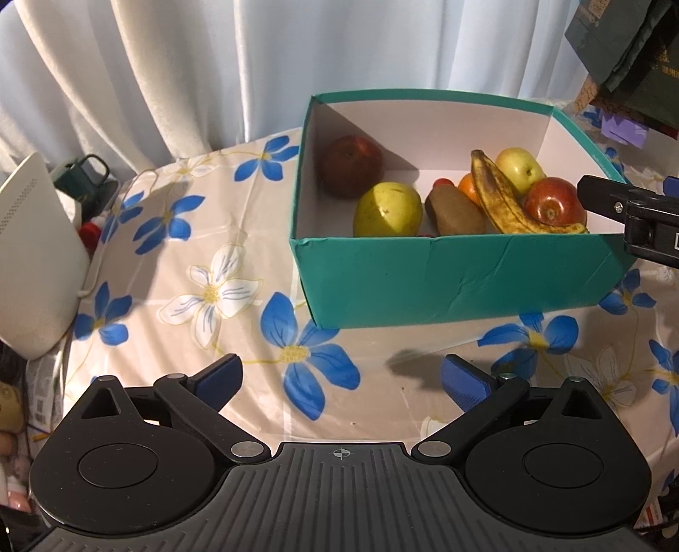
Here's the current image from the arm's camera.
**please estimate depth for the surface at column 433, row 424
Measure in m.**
About 0.208 m.

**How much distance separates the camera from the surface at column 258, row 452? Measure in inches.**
It's roughly 2.4 in from the lens.

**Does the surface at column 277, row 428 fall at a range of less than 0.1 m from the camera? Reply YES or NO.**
NO.

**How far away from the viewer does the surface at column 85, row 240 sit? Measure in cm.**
It's roughly 34.2 cm from the lens.

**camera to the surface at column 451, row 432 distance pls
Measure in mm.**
It's 65 mm away.

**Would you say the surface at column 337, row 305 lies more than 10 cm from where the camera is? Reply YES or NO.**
YES.

